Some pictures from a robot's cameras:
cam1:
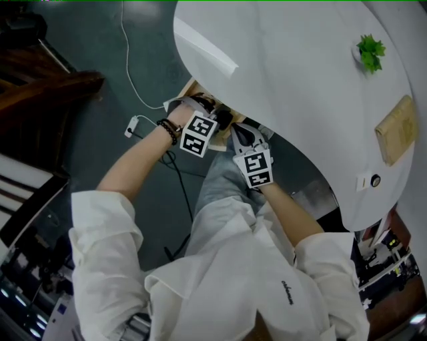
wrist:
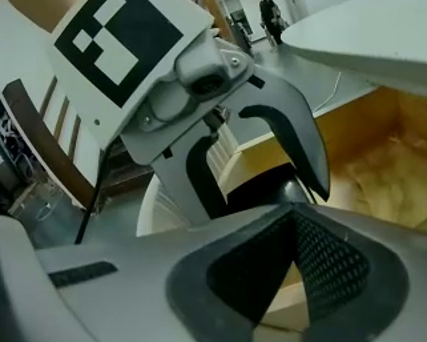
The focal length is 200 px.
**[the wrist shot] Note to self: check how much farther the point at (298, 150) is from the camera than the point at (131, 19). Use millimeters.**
around 50 mm

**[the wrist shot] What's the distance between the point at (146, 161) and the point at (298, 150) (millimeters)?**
around 107 mm

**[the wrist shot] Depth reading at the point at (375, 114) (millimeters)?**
around 262 mm

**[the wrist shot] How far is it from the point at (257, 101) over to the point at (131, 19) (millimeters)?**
around 89 mm

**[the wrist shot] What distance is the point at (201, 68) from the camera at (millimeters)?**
around 100 mm

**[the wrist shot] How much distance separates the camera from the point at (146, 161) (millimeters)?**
around 148 mm

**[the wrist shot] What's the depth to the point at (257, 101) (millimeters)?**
around 127 mm

